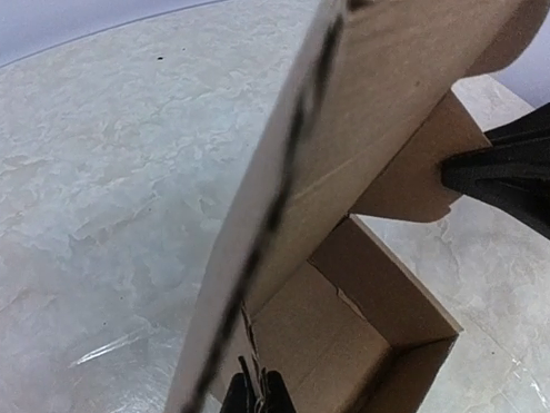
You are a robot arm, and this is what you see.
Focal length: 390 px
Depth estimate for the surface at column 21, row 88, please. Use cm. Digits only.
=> 38.1
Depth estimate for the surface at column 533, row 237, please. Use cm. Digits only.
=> 34.7
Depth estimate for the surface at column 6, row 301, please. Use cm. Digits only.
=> 23.1
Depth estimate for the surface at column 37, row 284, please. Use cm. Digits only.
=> 24.5
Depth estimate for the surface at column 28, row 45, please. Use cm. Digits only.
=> 44.6
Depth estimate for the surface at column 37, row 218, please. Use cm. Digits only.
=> 27.9
